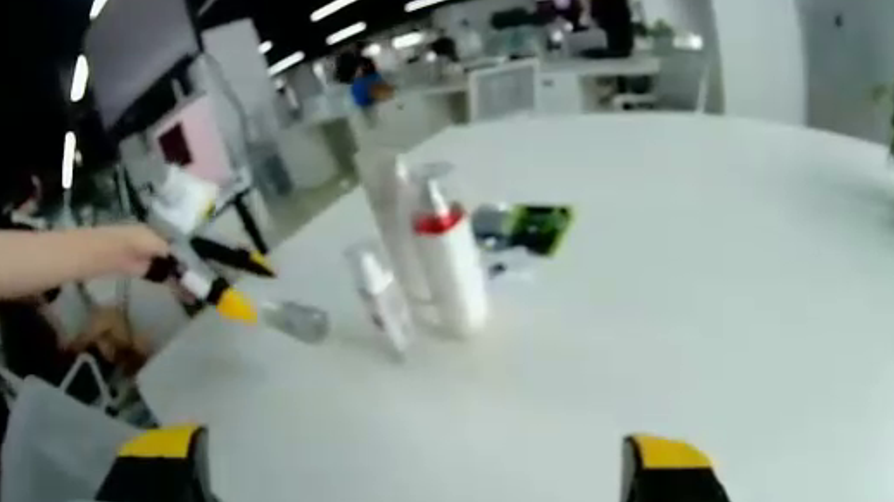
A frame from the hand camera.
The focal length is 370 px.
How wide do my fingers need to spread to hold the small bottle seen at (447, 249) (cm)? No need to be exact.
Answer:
5
